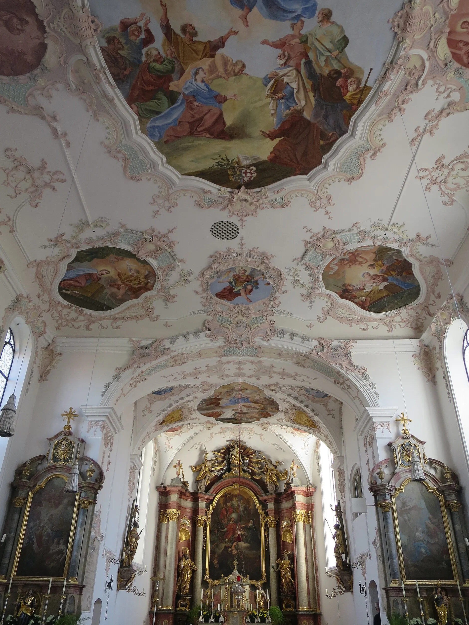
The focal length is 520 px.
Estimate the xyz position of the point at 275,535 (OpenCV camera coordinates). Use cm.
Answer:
(186, 1019, 2344)

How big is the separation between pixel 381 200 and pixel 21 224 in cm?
758

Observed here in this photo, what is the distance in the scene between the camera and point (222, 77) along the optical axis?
858cm

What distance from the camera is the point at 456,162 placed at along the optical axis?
383 inches

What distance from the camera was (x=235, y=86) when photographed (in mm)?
8727

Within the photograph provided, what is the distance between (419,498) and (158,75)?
10658 millimetres

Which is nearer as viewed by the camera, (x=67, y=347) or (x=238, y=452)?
(x=67, y=347)

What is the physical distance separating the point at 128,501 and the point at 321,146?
13.3 meters

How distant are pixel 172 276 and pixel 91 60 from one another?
548cm

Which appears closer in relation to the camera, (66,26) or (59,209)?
(66,26)

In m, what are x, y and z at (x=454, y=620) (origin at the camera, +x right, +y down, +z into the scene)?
(4.41, 6.16, 10.27)

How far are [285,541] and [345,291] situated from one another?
14.8 m

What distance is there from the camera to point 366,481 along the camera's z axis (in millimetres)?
14198

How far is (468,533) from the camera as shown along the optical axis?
11536 millimetres

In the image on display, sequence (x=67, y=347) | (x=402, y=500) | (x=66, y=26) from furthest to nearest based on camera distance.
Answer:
(x=67, y=347) → (x=402, y=500) → (x=66, y=26)

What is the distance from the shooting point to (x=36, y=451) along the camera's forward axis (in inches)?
510

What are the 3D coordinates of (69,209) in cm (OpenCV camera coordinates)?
(-344, -214, 1081)

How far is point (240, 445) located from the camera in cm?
2439

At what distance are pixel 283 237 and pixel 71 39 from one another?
18.8 ft

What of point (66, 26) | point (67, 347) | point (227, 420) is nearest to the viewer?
point (66, 26)

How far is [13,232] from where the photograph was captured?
1103cm

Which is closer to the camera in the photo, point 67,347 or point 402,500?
point 402,500

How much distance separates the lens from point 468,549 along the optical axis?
11300 millimetres
